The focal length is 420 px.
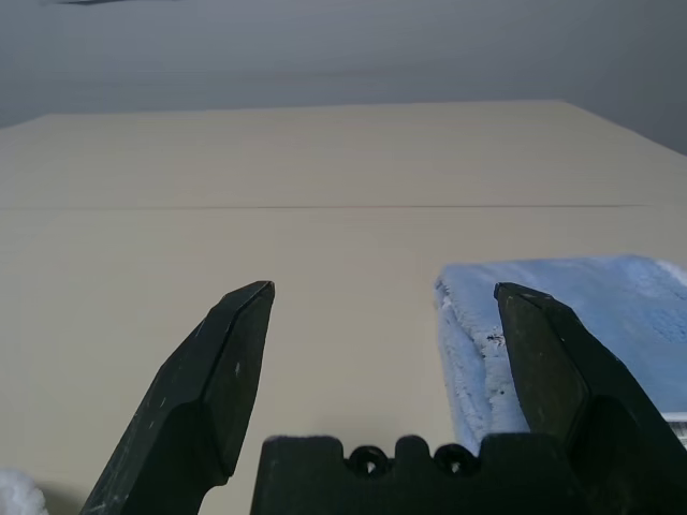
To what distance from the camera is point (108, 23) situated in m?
0.911

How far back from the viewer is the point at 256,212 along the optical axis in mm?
412

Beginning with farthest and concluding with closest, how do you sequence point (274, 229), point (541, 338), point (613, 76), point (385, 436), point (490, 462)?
point (613, 76)
point (274, 229)
point (385, 436)
point (541, 338)
point (490, 462)

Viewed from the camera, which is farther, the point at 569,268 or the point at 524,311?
the point at 569,268

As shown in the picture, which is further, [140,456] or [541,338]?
[541,338]

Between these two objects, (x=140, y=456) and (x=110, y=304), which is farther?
(x=110, y=304)

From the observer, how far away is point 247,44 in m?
0.895

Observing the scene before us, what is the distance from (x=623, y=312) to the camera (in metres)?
0.185

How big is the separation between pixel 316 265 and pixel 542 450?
0.256 m

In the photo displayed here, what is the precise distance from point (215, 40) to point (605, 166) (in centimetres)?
79.4

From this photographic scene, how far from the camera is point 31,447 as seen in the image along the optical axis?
0.176 m

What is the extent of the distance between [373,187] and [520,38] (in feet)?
1.988

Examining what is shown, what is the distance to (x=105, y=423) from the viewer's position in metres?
0.186

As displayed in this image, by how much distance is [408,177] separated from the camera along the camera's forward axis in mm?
498

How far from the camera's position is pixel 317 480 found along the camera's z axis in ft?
0.191

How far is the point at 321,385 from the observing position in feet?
0.671

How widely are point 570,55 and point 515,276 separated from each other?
828mm

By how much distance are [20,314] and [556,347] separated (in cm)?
30.3

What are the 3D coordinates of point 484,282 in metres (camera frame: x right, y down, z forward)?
(0.078, 0.012, 0.226)

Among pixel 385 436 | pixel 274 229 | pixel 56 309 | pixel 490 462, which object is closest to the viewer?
pixel 490 462

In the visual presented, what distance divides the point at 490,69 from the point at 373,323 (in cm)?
80.5

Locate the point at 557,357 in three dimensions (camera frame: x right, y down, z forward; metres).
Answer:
(0.045, 0.020, 0.087)

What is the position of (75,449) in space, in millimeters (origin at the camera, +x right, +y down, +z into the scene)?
(-109, 78, 175)
